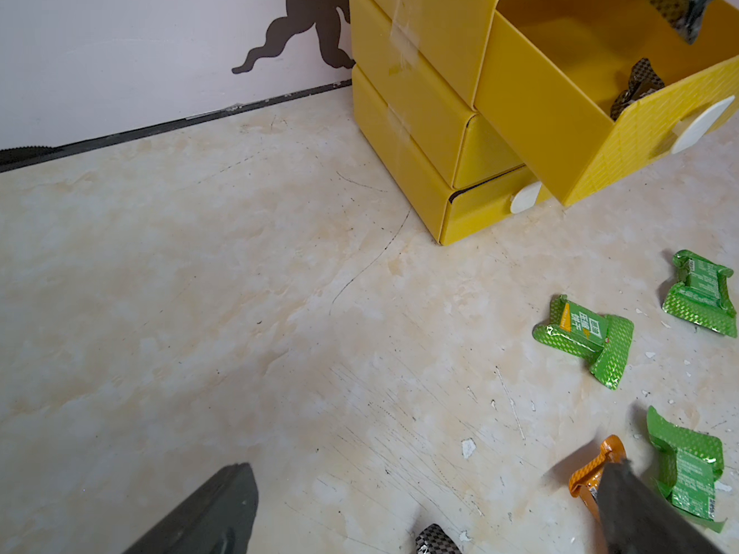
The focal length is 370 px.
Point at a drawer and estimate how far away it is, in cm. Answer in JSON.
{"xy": [467, 152], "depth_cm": 28.9}
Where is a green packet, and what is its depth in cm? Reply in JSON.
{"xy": [589, 335], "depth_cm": 33.3}
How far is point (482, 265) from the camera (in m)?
0.38
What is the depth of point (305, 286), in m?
0.35
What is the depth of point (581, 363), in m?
0.34
